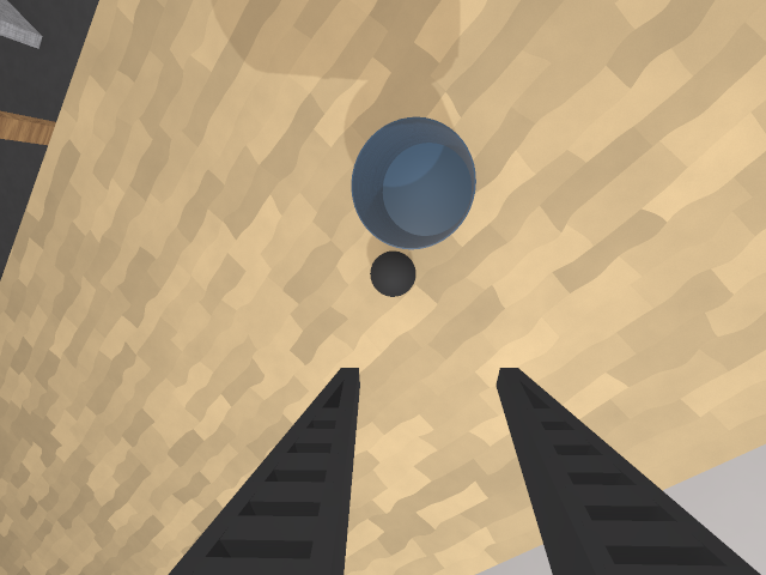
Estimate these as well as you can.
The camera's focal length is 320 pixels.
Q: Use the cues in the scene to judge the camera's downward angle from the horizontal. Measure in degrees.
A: roughly 69 deg
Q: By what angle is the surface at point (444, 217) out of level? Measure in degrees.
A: roughly 0 deg
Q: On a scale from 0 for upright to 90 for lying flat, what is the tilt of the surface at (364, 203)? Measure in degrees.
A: roughly 1 deg
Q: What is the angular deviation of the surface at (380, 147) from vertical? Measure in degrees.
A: roughly 2 deg
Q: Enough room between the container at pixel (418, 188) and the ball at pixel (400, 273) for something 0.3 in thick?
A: yes
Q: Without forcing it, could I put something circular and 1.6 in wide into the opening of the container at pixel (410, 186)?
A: yes
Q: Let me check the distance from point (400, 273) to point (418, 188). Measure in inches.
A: roughly 3.0 in
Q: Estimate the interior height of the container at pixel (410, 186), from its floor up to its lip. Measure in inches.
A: roughly 2.7 in
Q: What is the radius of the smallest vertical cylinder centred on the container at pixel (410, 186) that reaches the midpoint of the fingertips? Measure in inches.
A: roughly 2.6 in
